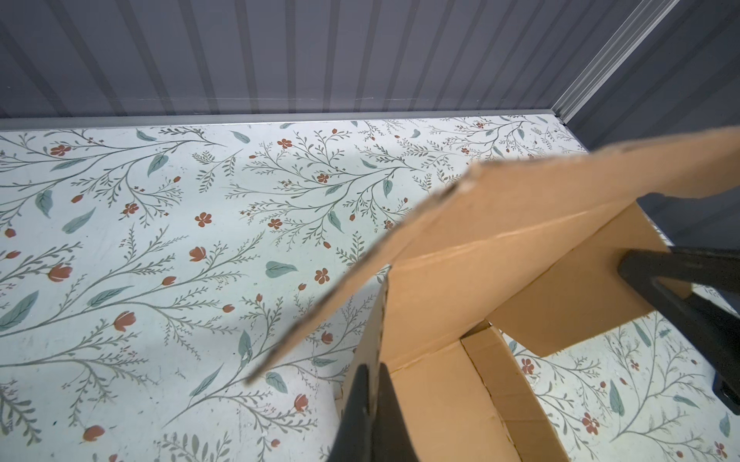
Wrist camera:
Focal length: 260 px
Which of the point at 426,441 or the point at 647,432 is the shorter distance from the camera?
Answer:
the point at 426,441
What distance separates the point at 263,191 from the camera? Roughly is fine.
Answer:
32 centimeters
What's the distance from my viewpoint to the point at 593,96? Roughly is fine.
Answer:
59 centimeters
Along the viewing direction, how far away is the point at 274,181? Roughly is fine.
Answer:
33 centimeters
Measure the point at 647,432 to the point at 593,96, straight line. Roughly is fine.
Answer:
62 centimeters
